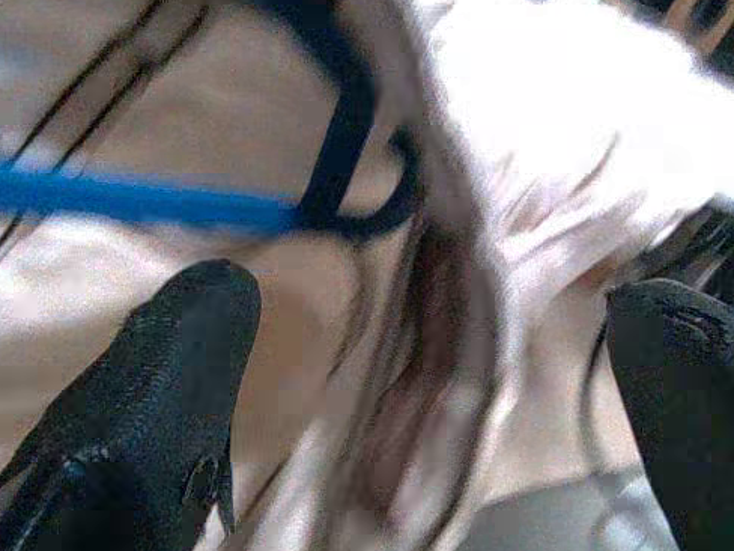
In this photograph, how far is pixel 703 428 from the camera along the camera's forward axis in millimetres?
76

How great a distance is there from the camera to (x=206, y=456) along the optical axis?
79mm

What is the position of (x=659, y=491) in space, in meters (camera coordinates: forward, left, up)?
(0.086, -0.041, -0.030)

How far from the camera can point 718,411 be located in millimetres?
73

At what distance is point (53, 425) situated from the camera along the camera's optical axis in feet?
0.217

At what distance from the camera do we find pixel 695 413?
78mm

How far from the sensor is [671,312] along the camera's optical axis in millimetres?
82

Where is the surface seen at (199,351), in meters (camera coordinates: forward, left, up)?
(0.077, 0.021, -0.009)

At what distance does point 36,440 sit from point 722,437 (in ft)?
0.255

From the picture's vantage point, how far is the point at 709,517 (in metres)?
0.074

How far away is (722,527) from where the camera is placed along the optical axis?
2.83 inches

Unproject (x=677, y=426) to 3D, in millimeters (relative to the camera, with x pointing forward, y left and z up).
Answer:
(82, -42, -20)

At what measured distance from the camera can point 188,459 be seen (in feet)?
0.240
